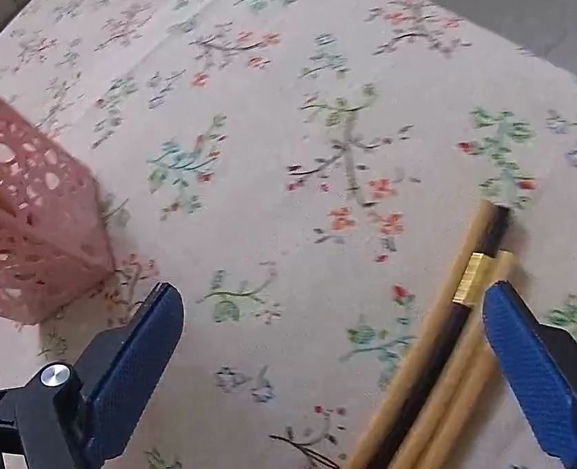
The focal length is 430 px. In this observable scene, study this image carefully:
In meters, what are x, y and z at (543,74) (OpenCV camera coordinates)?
(0.117, -0.071, 0.161)

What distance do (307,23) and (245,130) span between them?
0.243ft

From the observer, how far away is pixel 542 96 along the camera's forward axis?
0.515 ft

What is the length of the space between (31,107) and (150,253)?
187 millimetres

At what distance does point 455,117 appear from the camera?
6.60 inches

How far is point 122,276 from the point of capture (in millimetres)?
192

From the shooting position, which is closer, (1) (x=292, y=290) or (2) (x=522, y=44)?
(1) (x=292, y=290)

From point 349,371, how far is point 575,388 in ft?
0.294

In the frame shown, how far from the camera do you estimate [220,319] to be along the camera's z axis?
6.65 inches

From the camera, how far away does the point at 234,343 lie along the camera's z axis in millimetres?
164

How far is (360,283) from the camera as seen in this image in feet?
0.515

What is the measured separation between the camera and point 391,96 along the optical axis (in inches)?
7.12

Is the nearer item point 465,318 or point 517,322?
point 517,322

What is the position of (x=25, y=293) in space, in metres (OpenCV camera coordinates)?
(-0.125, 0.032, 0.172)

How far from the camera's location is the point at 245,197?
0.186 metres

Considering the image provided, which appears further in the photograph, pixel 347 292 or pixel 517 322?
pixel 347 292

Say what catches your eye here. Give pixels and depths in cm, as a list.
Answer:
- tabletop (267, 111): 19.9 cm
- pink holder (13, 236): 13.9 cm

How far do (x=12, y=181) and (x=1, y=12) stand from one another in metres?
1.053
